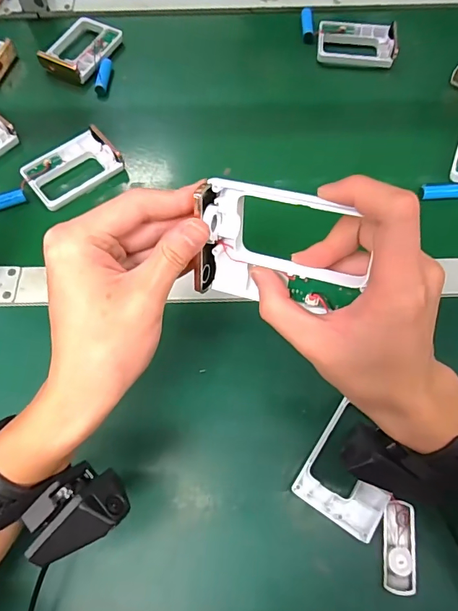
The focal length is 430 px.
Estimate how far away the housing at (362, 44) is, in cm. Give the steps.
Edge pixels: (316, 43), (398, 45)
Real span ≈ 10.6 cm
Span in pixels = sqrt((398 - 316)^2 + (45 - 43)^2) = 82 px
Distance = focal length * real span / span in pixels = 430 * 10.6 / 82 = 55.6 cm
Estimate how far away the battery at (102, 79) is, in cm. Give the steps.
Edge pixels: (107, 58), (99, 97)
Real span ≈ 5.0 cm
Span in pixels = sqrt((107 - 99)^2 + (97 - 58)^2) = 40 px
Distance = focal length * real span / span in pixels = 430 * 5.0 / 40 = 53.8 cm
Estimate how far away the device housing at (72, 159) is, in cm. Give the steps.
Edge pixels: (34, 192), (113, 145)
Real span ≈ 10.2 cm
Span in pixels = sqrt((113 - 34)^2 + (192 - 145)^2) = 92 px
Distance = focal length * real span / span in pixels = 430 * 10.2 / 92 = 47.7 cm
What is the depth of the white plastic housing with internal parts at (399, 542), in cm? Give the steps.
Edge pixels: (399, 500), (398, 596)
Real span ≈ 7.3 cm
Span in pixels = sqrt((399 - 398)^2 + (596 - 500)^2) = 96 px
Distance = focal length * real span / span in pixels = 430 * 7.3 / 96 = 32.7 cm
